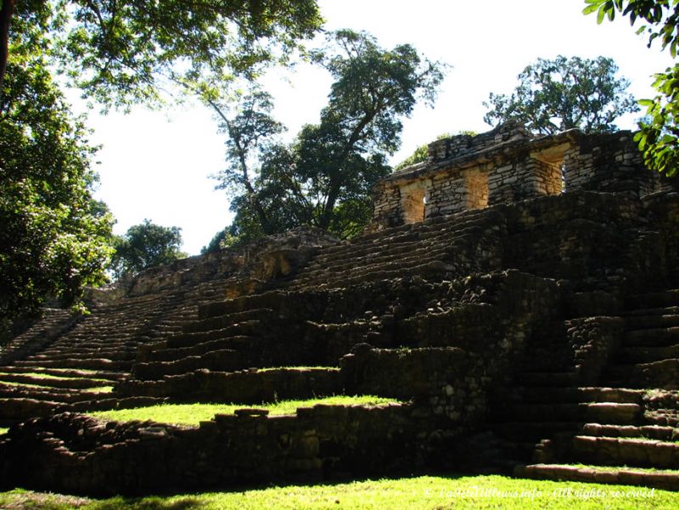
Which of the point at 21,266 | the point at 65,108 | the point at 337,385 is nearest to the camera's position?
the point at 337,385

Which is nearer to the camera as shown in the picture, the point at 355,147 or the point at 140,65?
the point at 140,65

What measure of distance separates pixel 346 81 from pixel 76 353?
54.9 ft

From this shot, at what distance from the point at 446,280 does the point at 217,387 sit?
4.15m

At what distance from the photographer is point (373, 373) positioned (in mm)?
7750

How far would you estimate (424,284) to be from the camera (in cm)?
936

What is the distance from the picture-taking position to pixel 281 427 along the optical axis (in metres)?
6.57

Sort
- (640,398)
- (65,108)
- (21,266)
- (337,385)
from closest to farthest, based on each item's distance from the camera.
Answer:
(640,398)
(337,385)
(21,266)
(65,108)

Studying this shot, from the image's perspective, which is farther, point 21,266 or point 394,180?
point 394,180

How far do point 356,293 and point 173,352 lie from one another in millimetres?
3345

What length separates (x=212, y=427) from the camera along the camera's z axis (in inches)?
256

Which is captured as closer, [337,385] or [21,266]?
[337,385]

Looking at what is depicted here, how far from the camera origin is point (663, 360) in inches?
271

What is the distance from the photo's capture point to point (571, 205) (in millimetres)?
10367

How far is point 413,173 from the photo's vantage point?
54.9ft

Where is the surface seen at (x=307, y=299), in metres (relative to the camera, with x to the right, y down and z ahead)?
(-0.54, 0.76, 10.30)

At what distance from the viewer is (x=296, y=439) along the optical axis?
657cm

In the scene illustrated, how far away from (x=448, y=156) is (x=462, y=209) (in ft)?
5.53

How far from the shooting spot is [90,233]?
574 inches

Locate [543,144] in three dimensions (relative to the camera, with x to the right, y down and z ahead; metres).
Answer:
(4.69, -2.53, 13.84)

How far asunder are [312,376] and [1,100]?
991cm

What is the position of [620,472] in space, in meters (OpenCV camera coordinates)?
(2.53, 1.95, 5.41)

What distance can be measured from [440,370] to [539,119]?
25464 millimetres
